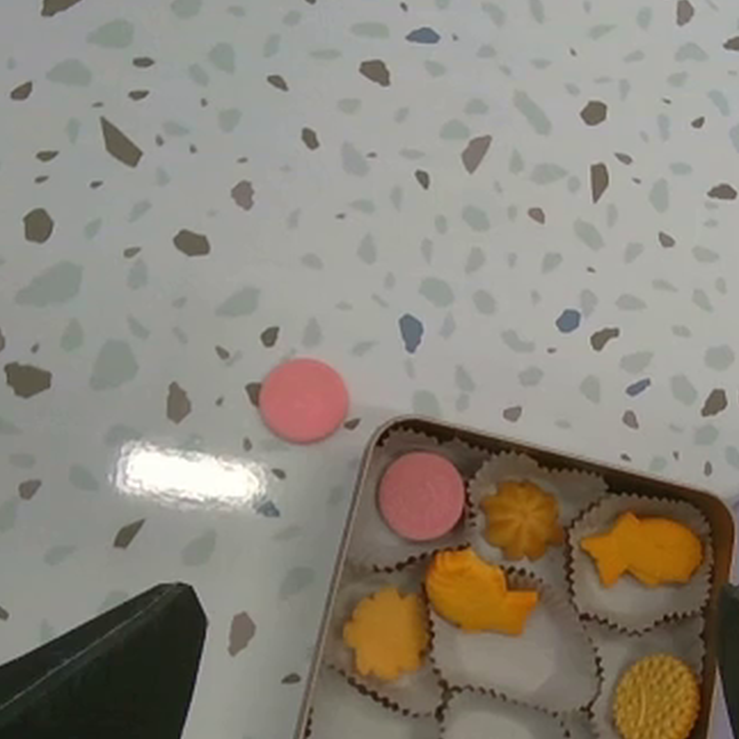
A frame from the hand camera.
To push the dotted orange round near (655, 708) toward the pink disc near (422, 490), should I put my hand on the left or right side of the dotted orange round, as seen from the camera? Return JSON. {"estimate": "right"}
Working up from the photo's lower edge, would the dotted orange round be met sooner than the pink disc? Return JSON. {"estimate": "yes"}
Suppose the pink disc and the dotted orange round swapped spots. In the image, which side of the pink disc would the dotted orange round then be on: right or left? Return JSON. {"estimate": "left"}
If this photo were turned upside down, which would then appear lower in it: the pink disc or the dotted orange round? Return JSON. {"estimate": "the pink disc"}
